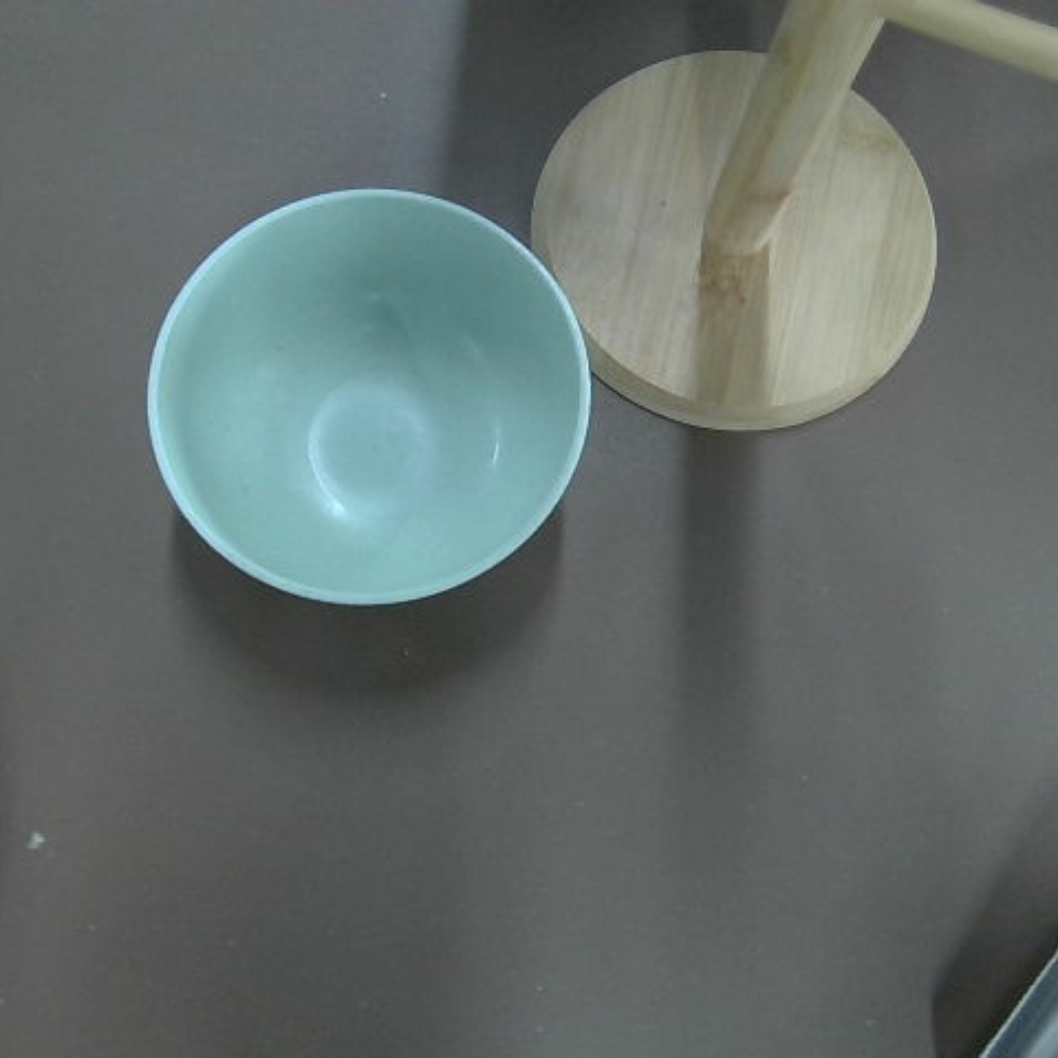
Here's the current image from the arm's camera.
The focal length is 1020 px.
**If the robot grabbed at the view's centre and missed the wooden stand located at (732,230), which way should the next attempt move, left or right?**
right

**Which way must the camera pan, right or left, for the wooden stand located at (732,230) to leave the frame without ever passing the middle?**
left

